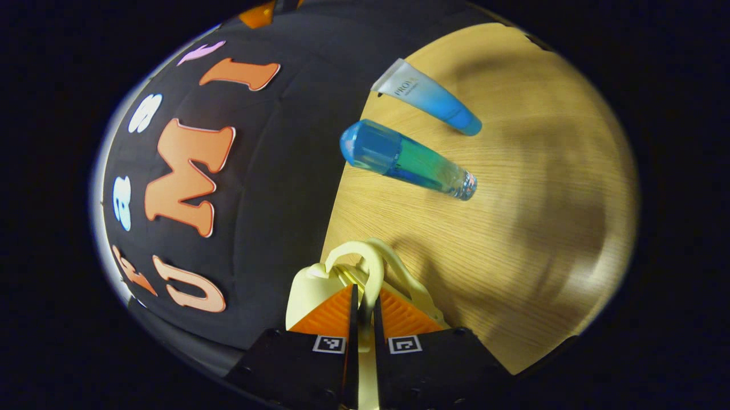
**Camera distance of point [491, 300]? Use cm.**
~13.3cm

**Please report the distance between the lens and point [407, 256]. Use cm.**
~27.1cm

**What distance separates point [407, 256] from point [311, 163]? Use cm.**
~51.3cm

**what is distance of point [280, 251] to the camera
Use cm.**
~60.7cm

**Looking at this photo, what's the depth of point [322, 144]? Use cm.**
~62.8cm

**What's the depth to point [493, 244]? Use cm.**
~15.5cm

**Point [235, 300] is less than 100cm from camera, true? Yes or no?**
yes

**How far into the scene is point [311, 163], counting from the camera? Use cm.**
~62.1cm

